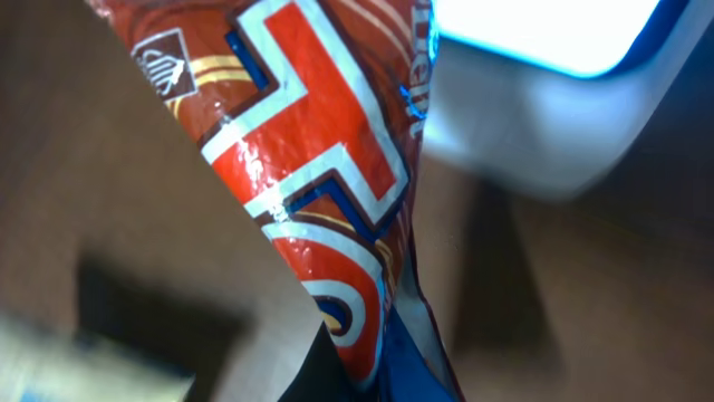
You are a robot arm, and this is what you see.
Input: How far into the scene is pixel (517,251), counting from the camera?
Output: 6.4 in
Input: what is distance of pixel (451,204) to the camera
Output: 6.8 in
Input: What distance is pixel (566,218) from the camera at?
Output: 6.3 in
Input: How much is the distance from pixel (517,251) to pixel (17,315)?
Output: 12.6 in
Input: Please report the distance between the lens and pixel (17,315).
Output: 9.7 in
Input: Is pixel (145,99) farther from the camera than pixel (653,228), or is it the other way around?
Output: pixel (145,99)
